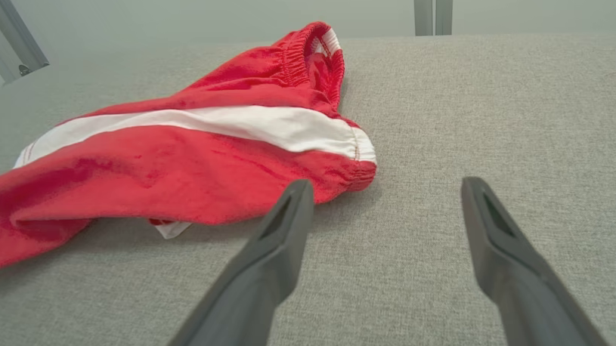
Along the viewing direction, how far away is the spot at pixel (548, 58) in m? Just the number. 0.324
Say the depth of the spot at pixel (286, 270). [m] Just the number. 0.087
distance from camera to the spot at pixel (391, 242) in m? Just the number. 0.207
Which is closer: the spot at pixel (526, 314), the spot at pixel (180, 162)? spot at pixel (526, 314)
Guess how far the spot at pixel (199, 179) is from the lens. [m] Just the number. 0.234
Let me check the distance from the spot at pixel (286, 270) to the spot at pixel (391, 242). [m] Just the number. 0.132
